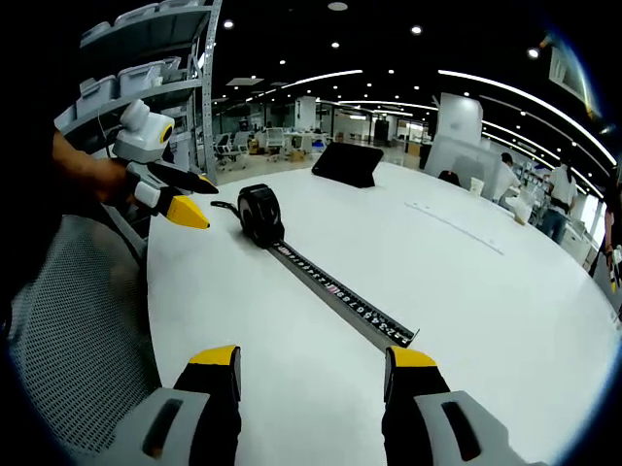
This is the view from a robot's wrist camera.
Seen from the camera, the spot at pixel (278, 152) lies at a depth of 4.288 meters.
The camera sees the spot at pixel (457, 124) at a depth of 2.989 meters.
The spot at pixel (469, 131) is more remote from the camera than the spot at pixel (453, 257) by 2.548 meters.
The spot at pixel (378, 340) sits 0.173 meters from the camera.
Comparing the spot at pixel (224, 304) and the spot at pixel (196, 267), the more distant object is the spot at pixel (196, 267).
